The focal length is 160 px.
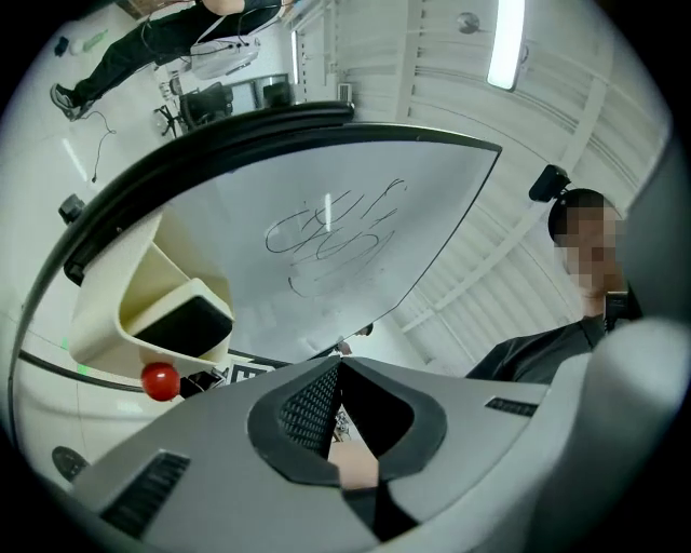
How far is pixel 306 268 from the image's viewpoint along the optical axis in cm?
28.2

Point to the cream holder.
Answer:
(98, 313)

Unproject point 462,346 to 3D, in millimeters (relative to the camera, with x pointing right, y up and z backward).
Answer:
(2039, -1219, -2283)

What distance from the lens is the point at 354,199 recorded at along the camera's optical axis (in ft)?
0.707

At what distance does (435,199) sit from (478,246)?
1.784 m

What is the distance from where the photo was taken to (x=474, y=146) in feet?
0.807

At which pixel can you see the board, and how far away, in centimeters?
(323, 238), 24.6 centimeters

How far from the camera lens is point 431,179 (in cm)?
26.8

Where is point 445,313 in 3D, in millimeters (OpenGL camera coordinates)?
(1722, -658, -2443)

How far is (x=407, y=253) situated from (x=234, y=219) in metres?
0.476

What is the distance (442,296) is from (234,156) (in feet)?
9.377

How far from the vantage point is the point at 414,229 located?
393 millimetres

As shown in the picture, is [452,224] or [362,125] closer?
[362,125]

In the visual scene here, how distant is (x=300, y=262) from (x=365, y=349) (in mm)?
3557

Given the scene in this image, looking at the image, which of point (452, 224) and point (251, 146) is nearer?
point (251, 146)

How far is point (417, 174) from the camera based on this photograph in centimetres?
23.7

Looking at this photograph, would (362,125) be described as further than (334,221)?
No

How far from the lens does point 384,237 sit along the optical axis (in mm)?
341

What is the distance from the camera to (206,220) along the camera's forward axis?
5.10 inches
